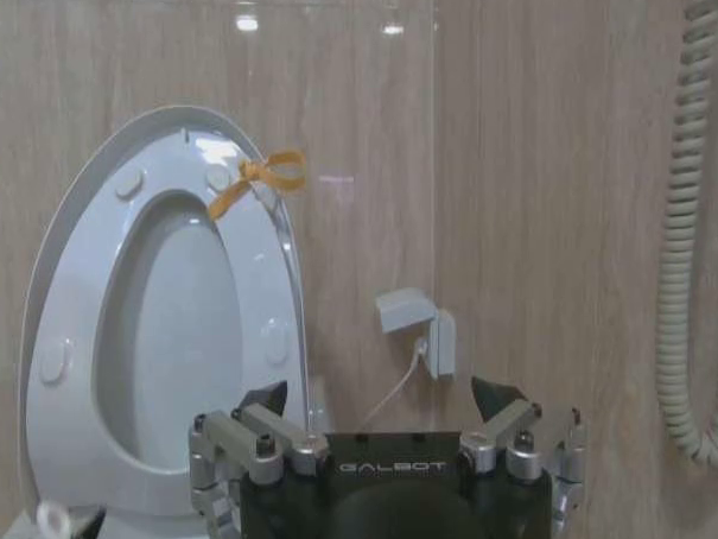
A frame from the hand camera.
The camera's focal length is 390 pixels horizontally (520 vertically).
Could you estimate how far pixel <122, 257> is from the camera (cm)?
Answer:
around 56.5 cm
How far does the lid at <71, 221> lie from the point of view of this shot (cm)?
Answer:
around 57.0 cm
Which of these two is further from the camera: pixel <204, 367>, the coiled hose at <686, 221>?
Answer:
pixel <204, 367>
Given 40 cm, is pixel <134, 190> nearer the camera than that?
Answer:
no
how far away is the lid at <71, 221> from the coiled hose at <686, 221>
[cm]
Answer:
around 73.0 cm
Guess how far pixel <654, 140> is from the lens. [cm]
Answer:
around 30.7 cm
